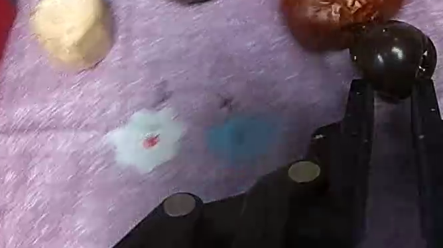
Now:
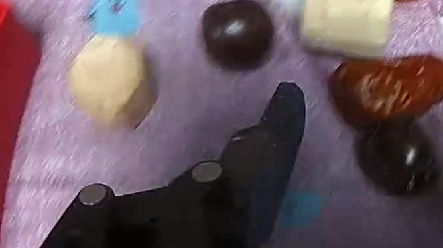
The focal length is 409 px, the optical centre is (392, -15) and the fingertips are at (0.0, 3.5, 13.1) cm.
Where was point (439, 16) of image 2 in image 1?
out of view
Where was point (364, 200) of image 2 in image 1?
[317, 122]
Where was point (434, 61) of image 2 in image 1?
out of view
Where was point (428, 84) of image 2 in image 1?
out of view
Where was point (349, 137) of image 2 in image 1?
[301, 60]
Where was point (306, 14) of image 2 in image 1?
out of view
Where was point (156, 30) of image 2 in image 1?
out of view
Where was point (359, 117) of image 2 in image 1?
[308, 34]
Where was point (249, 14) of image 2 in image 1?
out of view
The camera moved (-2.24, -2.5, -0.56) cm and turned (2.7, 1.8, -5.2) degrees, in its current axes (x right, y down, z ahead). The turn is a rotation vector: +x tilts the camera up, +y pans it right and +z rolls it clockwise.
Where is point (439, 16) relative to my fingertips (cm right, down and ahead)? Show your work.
In image 1: out of view, so can't triangulate
Estimated depth ≈ 18.5 cm
Right of the camera = (x - centre x) × depth / focal length = (439 - 392) × 18.5 / 409 = 2.1 cm
Down from the camera = (y - centre y) × depth / focal length = (16 - (-15)) × 18.5 / 409 = 1.4 cm
From the fingertips = (right, down, depth) - fingertips = (2.1, 1.4, 18.5) - (0.0, 3.5, 13.1) = (2.1, -2.1, 5.4) cm
Between the fingers? no
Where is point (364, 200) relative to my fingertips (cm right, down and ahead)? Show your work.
In image 1: (317, 122)
Lens distortion: large, but it has little effect on this depth
With the camera's turn undone = (317, 122) rotated by (-2.7, -1.8, 5.2) degrees = (289, 137)
Shift in x = 289 - 364 = -75 px
Pixels from centre = 289 - 392 = -103 px
Depth = (focal length × move right - pixels from centre × move ahead) / shift = (409 × (-2.24) - (-103) × (-0.56)) / (-75) = (-916.16 - 57.68) / (-75) = -973.84 / (-75) = 13.0 cm
Right of the camera ≈ -1.0 cm
Down from the camera ≈ 7.6 cm
From the fingertips = (right, down, depth) - fingertips = (-1.0, 7.6, 13.0) - (0.0, 3.5, 13.1) = (-1.0, 4.1, -0.1) cm
Between the fingers? no
